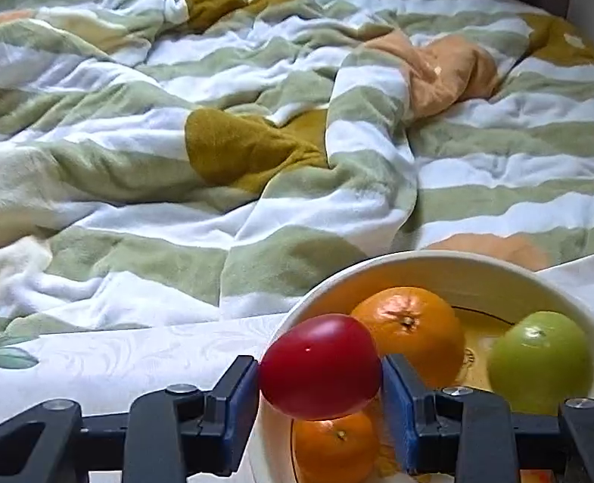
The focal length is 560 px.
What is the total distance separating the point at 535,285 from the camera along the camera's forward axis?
11.13 inches

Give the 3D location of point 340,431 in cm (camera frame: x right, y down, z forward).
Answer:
(1.7, 7.7, 22.0)

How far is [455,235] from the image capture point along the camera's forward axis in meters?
0.577

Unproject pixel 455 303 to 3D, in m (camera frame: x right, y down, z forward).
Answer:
(0.086, 0.034, 0.299)

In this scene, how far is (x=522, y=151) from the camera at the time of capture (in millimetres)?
724

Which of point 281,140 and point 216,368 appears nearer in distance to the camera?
point 216,368

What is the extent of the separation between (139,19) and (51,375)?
749 millimetres

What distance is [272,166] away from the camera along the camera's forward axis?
62.7 centimetres

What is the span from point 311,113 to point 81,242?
1.119ft

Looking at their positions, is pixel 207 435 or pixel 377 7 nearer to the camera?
pixel 207 435

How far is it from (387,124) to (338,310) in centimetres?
43.1

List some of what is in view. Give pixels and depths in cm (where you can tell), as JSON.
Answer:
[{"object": "blanket", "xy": [95, 136], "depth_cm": 62.9}, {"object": "red tomato", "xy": [320, 365]}, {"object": "oranges", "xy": [409, 323], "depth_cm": 23.9}]

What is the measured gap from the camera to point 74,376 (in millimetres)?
270

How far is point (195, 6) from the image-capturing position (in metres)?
0.921

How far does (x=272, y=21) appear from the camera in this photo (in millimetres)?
905

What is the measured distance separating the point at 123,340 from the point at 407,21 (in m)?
0.856

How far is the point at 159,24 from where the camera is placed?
87.8 cm

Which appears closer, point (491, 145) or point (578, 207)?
point (578, 207)
